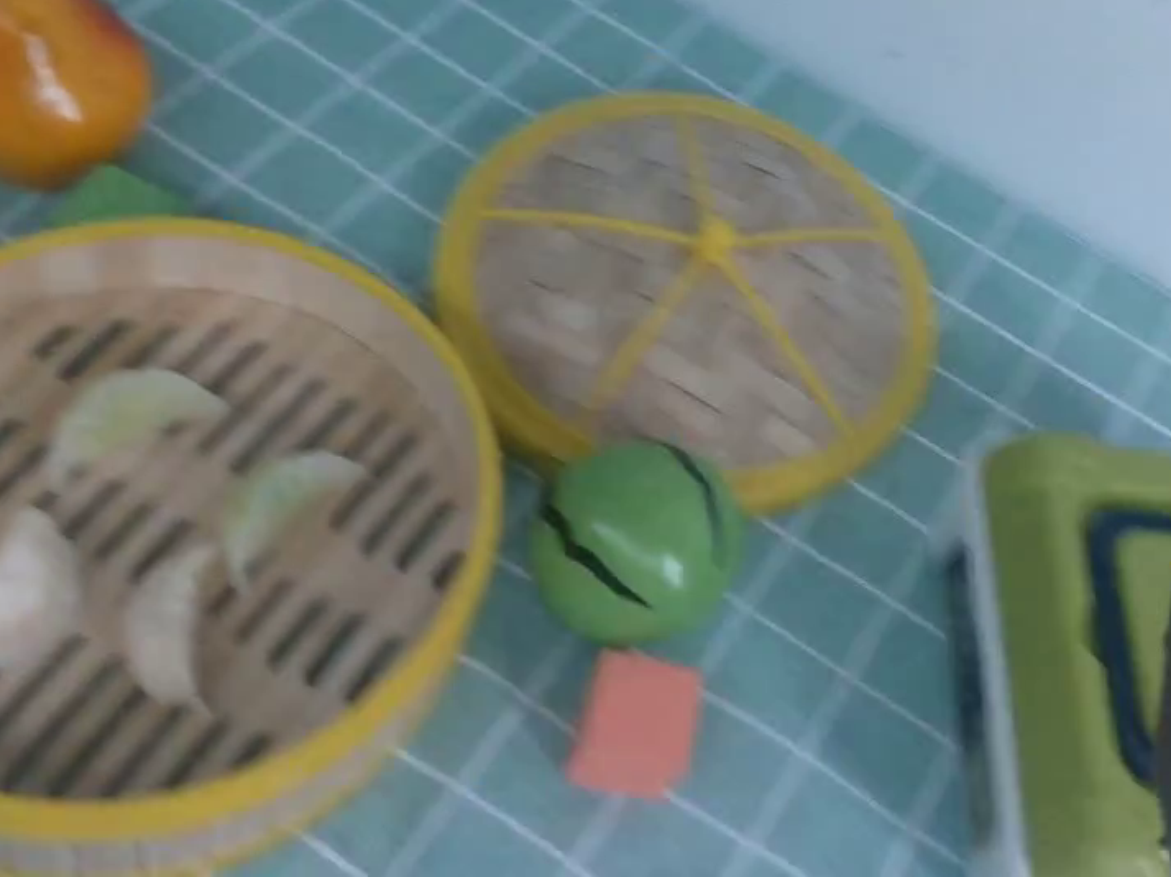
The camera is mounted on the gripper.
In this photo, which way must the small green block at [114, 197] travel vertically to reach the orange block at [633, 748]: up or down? down
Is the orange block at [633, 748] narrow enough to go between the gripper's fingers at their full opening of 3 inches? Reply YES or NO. YES
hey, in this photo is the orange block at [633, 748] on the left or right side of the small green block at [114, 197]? right
